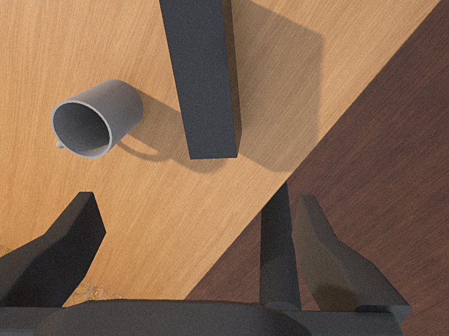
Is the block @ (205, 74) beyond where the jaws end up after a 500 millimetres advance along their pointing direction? no
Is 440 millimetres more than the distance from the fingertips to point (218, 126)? yes
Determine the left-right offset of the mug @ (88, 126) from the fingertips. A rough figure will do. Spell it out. one hundred seventy-nine millimetres left
